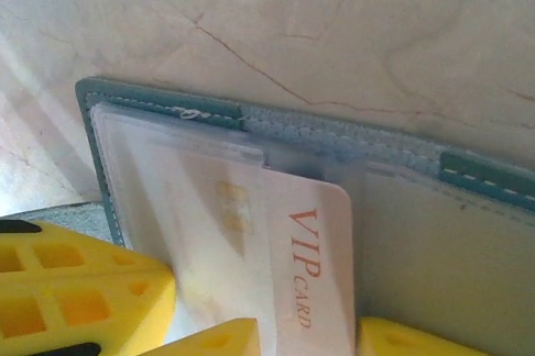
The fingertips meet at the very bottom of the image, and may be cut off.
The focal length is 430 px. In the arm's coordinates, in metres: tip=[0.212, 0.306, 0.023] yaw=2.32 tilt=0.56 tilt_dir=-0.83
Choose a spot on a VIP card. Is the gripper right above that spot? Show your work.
VIP card: at (312, 286)
Spot straight below the gripper: (308, 337)
Offset right in the picture ≈ 0.000 m
Offset up in the picture ≈ 0.015 m
Picture right, in the arm's axes = (cos(yaw), sin(yaw)) = (cos(2.32), sin(2.32)) = (-0.681, 0.732)
Picture up, in the arm's axes = (-sin(yaw), cos(yaw)) = (-0.732, -0.681)
Move = offset right × picture right + offset up × picture up = 0.000 × (-0.681, 0.732) + 0.015 × (-0.732, -0.681) = (-0.011, -0.010) m
New position = tip + move = (0.212, 0.306) + (-0.011, -0.010) = (0.201, 0.296) m
Length of the move = √((-0.011)² + (-0.010)²) = 0.015 m
Lined up (within 0.02 m)? 0.015 < 0.02, so yes
